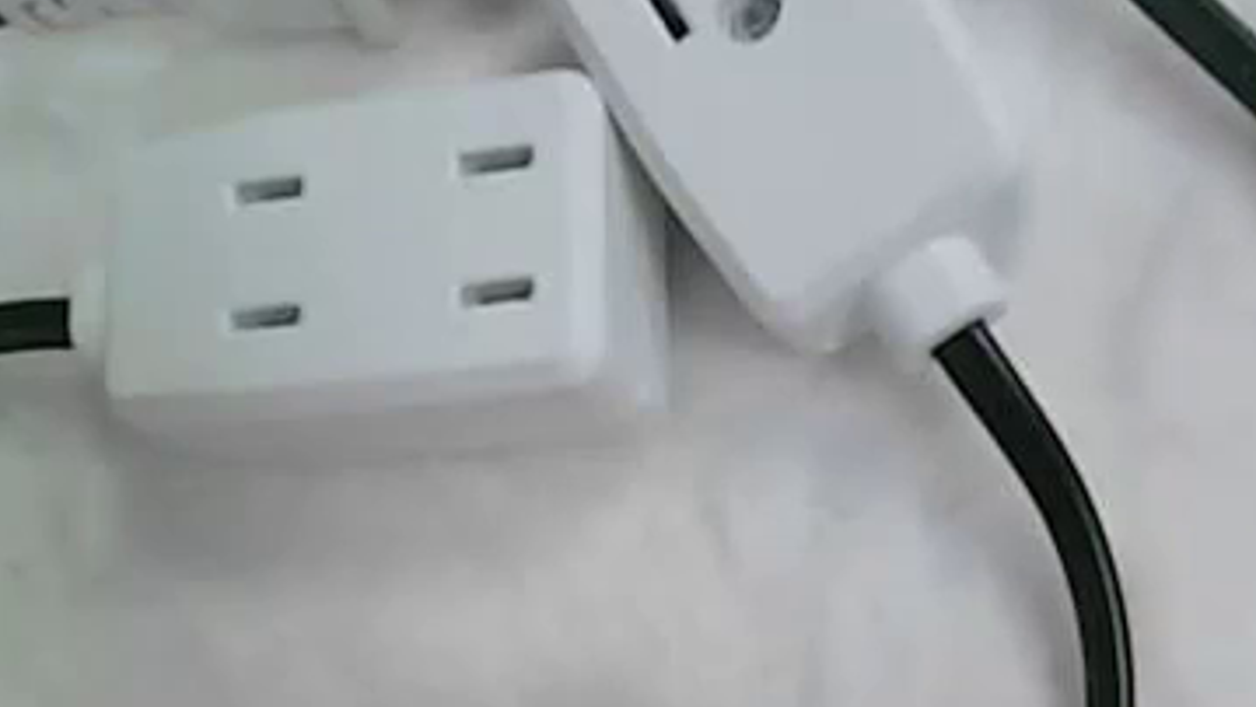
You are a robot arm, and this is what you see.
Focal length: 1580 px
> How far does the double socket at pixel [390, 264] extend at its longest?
~0.050 metres
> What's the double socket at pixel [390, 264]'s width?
~0.030 metres
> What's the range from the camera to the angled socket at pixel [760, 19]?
~0.137 metres
